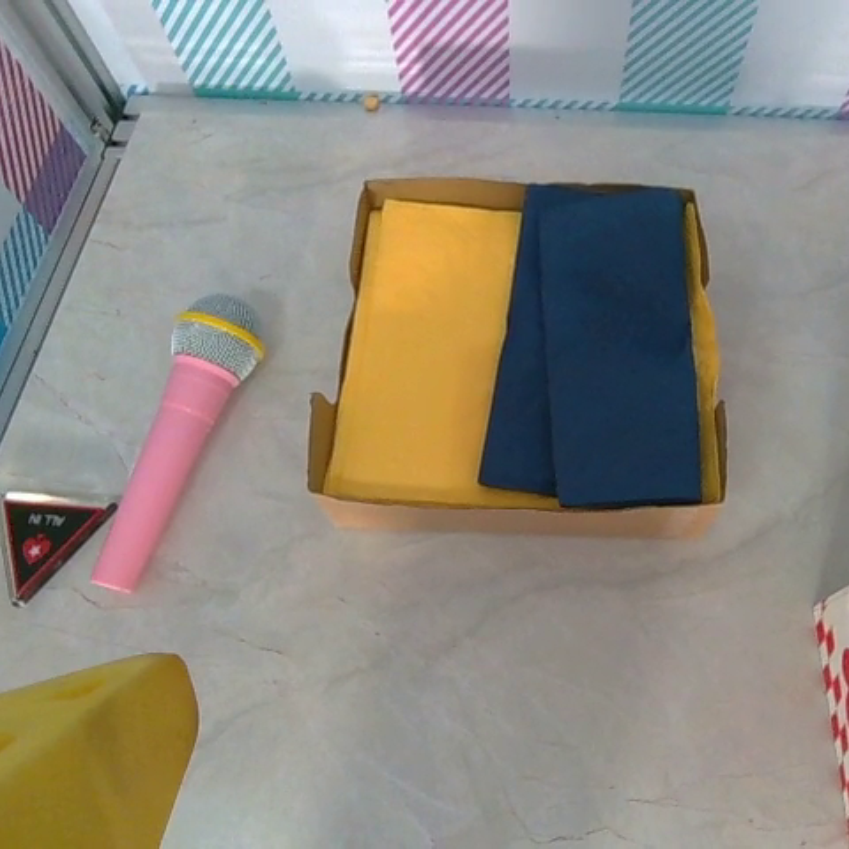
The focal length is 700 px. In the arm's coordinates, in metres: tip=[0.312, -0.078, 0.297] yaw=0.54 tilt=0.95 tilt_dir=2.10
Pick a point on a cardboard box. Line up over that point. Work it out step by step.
Cardboard box: at (690, 520)
Going straight down, the gripper lands at: (511, 769)
Gap right in the image ≈ 0.093 m
Gap up in the image ≈ 0.114 m
Image right, in the arm's axes = (cos(yaw), sin(yaw)) = (cos(0.54), sin(0.54)) = (0.858, 0.514)
Image up, in the arm's axes = (-sin(yaw), cos(yaw)) = (-0.514, 0.858)
Move = gap right × image right + gap up × image up = 0.093 × (0.858, 0.514) + 0.114 × (-0.514, 0.858) = (0.021, 0.146) m
New position = tip + move = (0.312, -0.078) + (0.021, 0.146) = (0.333, 0.068) m
Length of the move = √(0.021² + 0.146²) = 0.148 m
Lined up to begin with (within 0.02 m)? 0.148 ≥ 0.02, so no
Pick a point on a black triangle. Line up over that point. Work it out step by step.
Black triangle: at (45, 529)
Going straight down, the gripper lands at: (511, 769)
Gap right in the image ≈ -0.260 m
Gap up in the image ≈ 0.119 m
Image right, in the arm's axes = (cos(yaw), sin(yaw)) = (cos(0.54), sin(0.54)) = (0.858, 0.514)
Image up, in the arm's axes = (-sin(yaw), cos(yaw)) = (-0.514, 0.858)
Move = gap right × image right + gap up × image up = -0.260 × (0.858, 0.514) + 0.119 × (-0.514, 0.858) = (-0.284, -0.032) m
New position = tip + move = (0.312, -0.078) + (-0.284, -0.032) = (0.028, -0.110) m
Length of the move = √((-0.284)² + (-0.032)²) = 0.286 m
Lined up to begin with (within 0.02 m)? 0.286 ≥ 0.02, so no
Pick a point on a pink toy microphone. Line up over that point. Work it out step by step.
Pink toy microphone: at (218, 349)
Going straight down, the gripper lands at: (511, 769)
Gap right in the image ≈ -0.166 m
Gap up in the image ≈ 0.213 m
Image right, in the arm's axes = (cos(yaw), sin(yaw)) = (cos(0.54), sin(0.54)) = (0.858, 0.514)
Image up, in the arm's axes = (-sin(yaw), cos(yaw)) = (-0.514, 0.858)
Move = gap right × image right + gap up × image up = -0.166 × (0.858, 0.514) + 0.213 × (-0.514, 0.858) = (-0.252, 0.097) m
New position = tip + move = (0.312, -0.078) + (-0.252, 0.097) = (0.060, 0.019) m
Length of the move = √((-0.252)² + 0.097²) = 0.270 m
Lined up to begin with (within 0.02 m)? 0.270 ≥ 0.02, so no
